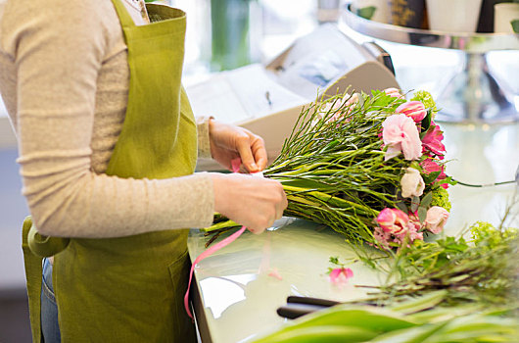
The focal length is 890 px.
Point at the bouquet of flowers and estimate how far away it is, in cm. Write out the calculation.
Position in the image: (365, 169)
Edges: (216, 214), (444, 161)
Span in the image = sqrt((444 - 216)^2 + (214 - 161)^2) = 234 px
Actual span ≈ 36.2 cm
Distance = focal length * actual span / span in the image = 890 * 36.2 / 234 = 137.7 cm
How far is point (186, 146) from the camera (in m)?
1.371
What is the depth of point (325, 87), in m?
1.780
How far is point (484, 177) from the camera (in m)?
1.692
